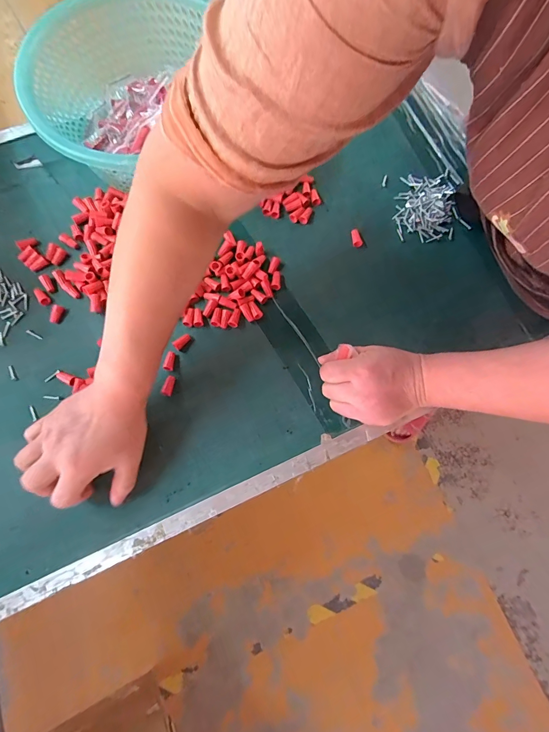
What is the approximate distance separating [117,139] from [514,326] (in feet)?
1.889

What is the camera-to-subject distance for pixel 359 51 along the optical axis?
0.568ft

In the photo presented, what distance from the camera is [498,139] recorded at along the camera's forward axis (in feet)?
0.742

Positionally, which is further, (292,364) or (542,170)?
(292,364)

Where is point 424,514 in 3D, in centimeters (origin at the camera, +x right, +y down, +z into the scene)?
(46.9, 46.5, 109.4)

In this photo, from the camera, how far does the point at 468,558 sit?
3.461ft

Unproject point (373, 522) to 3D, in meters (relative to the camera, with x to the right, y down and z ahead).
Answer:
(0.311, 0.491, 1.100)

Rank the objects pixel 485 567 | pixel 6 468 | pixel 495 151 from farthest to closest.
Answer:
pixel 485 567 > pixel 6 468 > pixel 495 151

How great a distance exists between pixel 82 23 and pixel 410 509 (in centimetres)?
129.2

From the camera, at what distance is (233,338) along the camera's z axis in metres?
0.442

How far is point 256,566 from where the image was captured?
105.3cm

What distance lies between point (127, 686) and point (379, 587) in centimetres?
72.9

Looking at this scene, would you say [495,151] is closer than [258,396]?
Yes

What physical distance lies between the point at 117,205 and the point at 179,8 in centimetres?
26.8

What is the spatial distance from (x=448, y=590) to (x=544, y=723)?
41.1cm

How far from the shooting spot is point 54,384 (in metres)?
0.412

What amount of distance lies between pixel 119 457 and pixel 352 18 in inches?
14.61

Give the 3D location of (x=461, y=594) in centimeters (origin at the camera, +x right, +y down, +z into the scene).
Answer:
(54.3, 66.5, 101.7)

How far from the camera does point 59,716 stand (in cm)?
86.9

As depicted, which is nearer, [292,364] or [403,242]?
[292,364]

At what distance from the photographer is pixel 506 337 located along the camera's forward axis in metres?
0.440

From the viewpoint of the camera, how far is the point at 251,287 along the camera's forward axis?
0.447m

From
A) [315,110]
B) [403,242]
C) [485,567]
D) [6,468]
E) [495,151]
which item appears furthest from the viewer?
[485,567]
